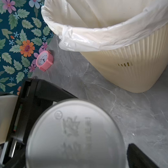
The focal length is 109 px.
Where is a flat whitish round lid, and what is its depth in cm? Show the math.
Position in the image: (74, 144)
Endpoints: (27, 143), (124, 143)
Span in pixels = 124 - 27 = 97 px
True span ≈ 6.8 cm
Distance from the camera = focal length · true span / span in pixels = 109 · 6.8 / 97 = 7.6 cm
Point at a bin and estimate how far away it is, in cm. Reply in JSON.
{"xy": [135, 73], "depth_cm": 22.7}
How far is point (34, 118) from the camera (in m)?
0.132
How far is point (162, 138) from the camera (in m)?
0.297
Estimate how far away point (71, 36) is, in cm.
16.5
